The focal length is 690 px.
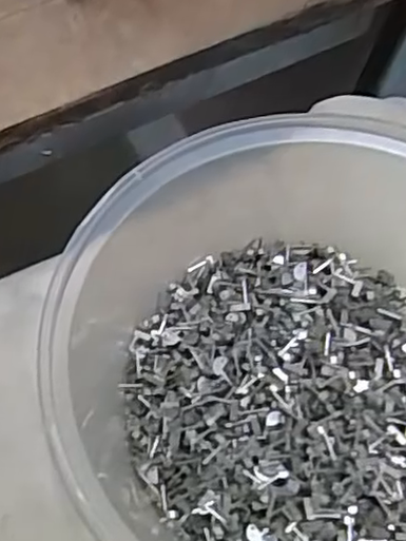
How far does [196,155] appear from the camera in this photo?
0.650 ft

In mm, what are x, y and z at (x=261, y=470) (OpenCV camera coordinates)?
(16, 58, 207)

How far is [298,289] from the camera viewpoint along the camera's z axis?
226mm

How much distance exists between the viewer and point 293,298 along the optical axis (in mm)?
224

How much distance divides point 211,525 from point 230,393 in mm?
39

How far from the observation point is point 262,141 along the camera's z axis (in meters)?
0.205

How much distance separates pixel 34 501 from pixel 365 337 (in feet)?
0.376

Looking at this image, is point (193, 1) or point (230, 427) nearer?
point (230, 427)

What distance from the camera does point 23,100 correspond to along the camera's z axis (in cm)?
25.3

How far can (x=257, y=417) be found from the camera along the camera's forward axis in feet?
0.686

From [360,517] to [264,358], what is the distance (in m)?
0.050

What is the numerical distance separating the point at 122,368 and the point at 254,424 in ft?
0.153

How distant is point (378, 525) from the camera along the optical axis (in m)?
0.203

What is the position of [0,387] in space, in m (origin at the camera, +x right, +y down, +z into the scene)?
(-0.070, 0.041, 0.235)

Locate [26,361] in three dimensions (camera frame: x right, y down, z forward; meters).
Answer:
(-0.062, 0.032, 0.239)

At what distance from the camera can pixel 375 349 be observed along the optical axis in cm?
21.8

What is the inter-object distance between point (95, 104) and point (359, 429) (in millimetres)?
149

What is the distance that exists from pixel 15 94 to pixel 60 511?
0.492ft

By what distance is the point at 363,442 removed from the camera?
205mm
